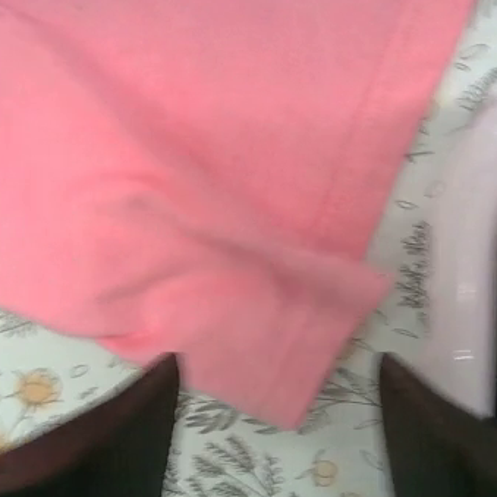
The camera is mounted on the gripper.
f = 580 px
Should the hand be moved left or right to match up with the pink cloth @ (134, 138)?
left
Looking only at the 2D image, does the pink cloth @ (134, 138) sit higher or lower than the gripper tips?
higher
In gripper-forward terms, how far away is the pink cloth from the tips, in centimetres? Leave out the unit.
10
